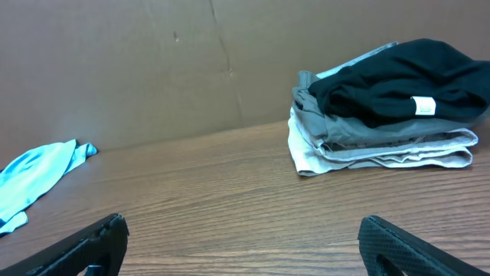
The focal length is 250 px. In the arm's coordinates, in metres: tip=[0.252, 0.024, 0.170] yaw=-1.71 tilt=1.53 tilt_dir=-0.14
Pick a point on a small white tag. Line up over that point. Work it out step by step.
Small white tag: pixel (424, 102)
Where the gripper would land: below the picture
Error right in the picture: about 0.247 m
Error up in the picture: about 0.274 m
Picture right, in the arm's axes = (cos(yaw), sin(yaw)) = (cos(-1.71), sin(-1.71)) = (-0.139, -0.990)
Picture up, in the arm's axes = (-sin(yaw), cos(yaw)) = (0.990, -0.139)
Move = error right * picture right + error up * picture up = 0.247 * (-0.139, -0.990) + 0.274 * (0.990, -0.139) = (0.237, -0.283) m
New position = tip + move = (0.252, 0.024) + (0.237, -0.283) = (0.489, -0.259) m
Length of the move = sqrt(0.237^2 + (-0.283)^2) = 0.369 m
Lined up already (within 0.02 m)? 0.369 >= 0.02, so no
